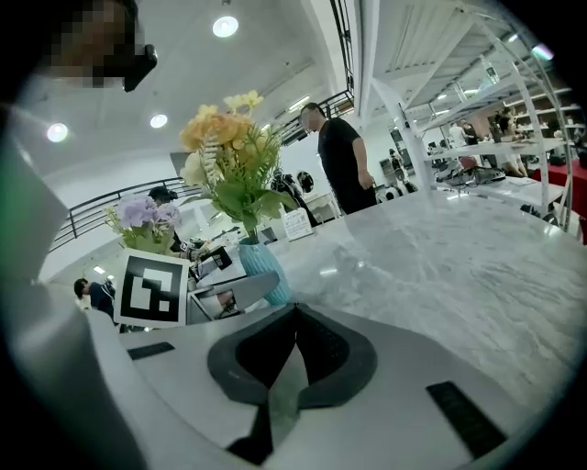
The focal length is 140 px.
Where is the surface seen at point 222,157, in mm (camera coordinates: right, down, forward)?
(-76, -82, 121)

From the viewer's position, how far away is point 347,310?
15.7cm

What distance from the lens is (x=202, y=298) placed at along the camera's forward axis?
0.120m

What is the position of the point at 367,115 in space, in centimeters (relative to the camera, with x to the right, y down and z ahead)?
(215.4, -370.7, 312.7)

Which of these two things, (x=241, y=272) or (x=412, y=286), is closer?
(x=412, y=286)

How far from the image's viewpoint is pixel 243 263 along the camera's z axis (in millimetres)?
206

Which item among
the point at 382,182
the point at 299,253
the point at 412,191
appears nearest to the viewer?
the point at 299,253

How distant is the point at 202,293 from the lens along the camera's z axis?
122mm

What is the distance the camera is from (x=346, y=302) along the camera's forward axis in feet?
0.560

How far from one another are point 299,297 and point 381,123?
644.2 cm

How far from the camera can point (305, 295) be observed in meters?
0.225

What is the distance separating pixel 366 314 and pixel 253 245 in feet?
0.577

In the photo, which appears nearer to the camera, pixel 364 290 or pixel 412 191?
pixel 364 290

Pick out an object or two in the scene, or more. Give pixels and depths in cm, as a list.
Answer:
- vase (266, 266): 20.5 cm

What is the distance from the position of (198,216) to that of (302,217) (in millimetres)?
4967

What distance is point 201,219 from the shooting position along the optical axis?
4.197m

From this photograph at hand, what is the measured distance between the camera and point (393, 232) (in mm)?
268

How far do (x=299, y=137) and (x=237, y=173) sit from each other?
5823mm
